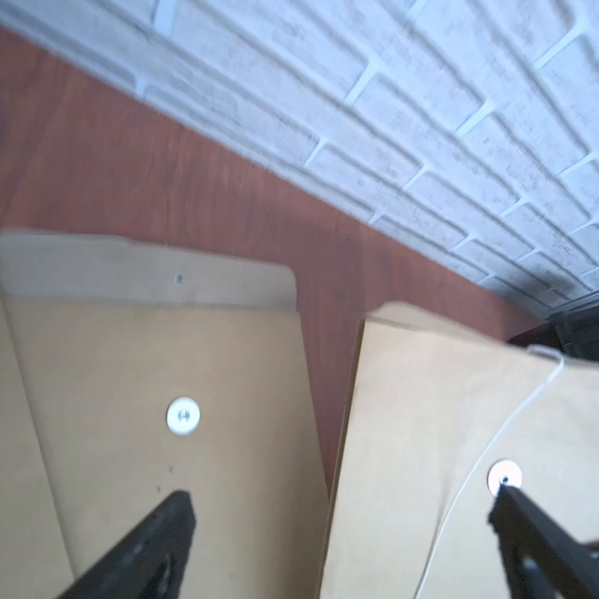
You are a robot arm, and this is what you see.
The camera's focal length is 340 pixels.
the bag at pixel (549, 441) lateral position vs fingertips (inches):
right 5
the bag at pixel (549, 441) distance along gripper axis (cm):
9
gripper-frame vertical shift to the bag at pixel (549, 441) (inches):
down 3
